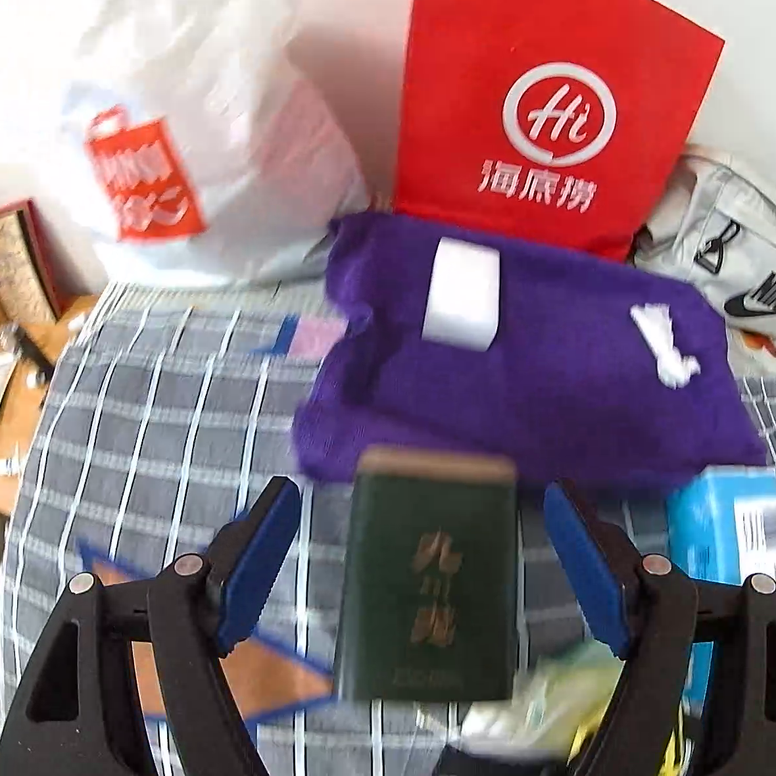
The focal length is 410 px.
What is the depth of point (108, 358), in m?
0.247
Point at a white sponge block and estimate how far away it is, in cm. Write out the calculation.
Pixel: (463, 287)
Endpoints: (428, 288), (498, 300)
Apparent span = sqrt((498 - 428)^2 + (300 - 288)^2) = 71 px
Actual span: about 5.2 cm
Depth = focal length * actual span / apparent span = 410 * 5.2 / 71 = 30.0 cm
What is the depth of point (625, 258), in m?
0.347
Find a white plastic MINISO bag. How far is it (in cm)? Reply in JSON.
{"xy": [218, 166], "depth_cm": 18.3}
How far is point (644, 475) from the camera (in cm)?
22.5
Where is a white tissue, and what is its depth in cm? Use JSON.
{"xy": [675, 370], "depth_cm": 30.4}
